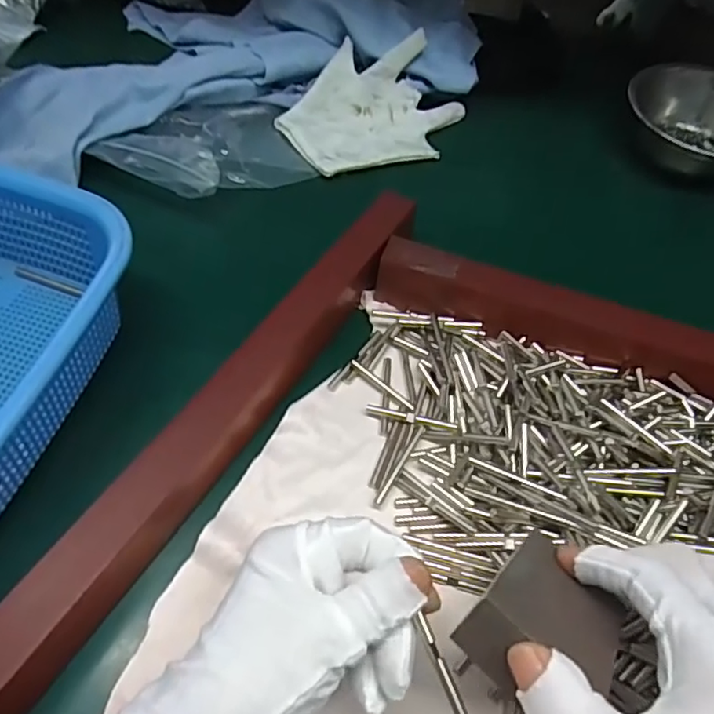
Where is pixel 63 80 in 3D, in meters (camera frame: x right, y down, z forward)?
(-0.240, -0.227, 0.484)

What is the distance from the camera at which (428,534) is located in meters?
0.311

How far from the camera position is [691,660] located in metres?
0.195

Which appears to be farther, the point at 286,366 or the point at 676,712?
the point at 286,366

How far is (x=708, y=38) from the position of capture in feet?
1.932

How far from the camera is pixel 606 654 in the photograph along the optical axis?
0.717 feet

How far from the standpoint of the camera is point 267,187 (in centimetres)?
46.1

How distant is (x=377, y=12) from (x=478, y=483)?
1.363 feet

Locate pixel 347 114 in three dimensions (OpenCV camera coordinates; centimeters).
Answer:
(-0.8, -20.8, 50.7)

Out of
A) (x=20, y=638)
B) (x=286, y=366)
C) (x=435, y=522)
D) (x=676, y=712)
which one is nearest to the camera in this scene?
(x=676, y=712)

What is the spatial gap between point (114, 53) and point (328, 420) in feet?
1.902

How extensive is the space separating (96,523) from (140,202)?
0.271 m

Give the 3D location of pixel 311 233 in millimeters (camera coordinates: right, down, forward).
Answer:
(-37, -101, 481)

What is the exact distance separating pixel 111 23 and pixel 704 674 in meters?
0.767

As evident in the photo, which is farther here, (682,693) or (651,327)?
(651,327)

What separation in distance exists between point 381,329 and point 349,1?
31.5cm

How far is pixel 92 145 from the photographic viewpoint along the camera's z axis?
17.07 inches

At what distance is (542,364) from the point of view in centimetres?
36.1

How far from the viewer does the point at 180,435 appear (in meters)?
0.298

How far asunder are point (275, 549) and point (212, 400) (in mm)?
108

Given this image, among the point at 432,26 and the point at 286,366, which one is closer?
the point at 286,366

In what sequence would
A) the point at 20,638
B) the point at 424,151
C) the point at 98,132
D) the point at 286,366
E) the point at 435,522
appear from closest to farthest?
1. the point at 20,638
2. the point at 435,522
3. the point at 286,366
4. the point at 98,132
5. the point at 424,151

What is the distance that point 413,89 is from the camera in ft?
1.660
